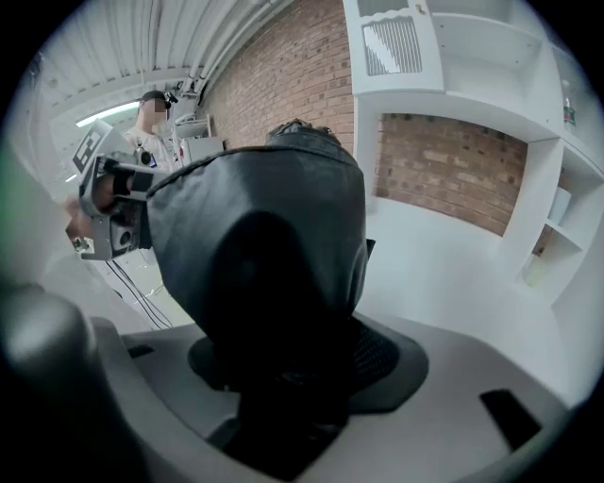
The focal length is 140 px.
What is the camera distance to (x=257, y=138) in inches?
49.32

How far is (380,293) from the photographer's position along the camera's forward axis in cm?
30.0

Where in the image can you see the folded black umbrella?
[263, 236]

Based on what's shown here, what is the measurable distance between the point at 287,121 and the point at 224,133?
1500 millimetres

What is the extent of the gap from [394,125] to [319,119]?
479 mm

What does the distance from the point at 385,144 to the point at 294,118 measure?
27.61 inches

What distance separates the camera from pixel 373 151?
0.573 m

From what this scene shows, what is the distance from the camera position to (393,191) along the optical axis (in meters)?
0.681

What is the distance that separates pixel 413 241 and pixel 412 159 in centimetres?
42.4

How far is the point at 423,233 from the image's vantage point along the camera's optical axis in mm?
501

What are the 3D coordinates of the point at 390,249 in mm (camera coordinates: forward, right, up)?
(431, 280, -29)

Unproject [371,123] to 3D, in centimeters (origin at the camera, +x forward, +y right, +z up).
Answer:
(48.5, 28.7, 51.1)

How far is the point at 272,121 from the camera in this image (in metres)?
1.028

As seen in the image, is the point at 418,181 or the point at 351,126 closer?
the point at 418,181

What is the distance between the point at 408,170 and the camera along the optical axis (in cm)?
58.5

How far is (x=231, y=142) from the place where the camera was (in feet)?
5.414

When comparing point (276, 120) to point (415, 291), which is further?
point (276, 120)

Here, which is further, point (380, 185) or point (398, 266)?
point (380, 185)
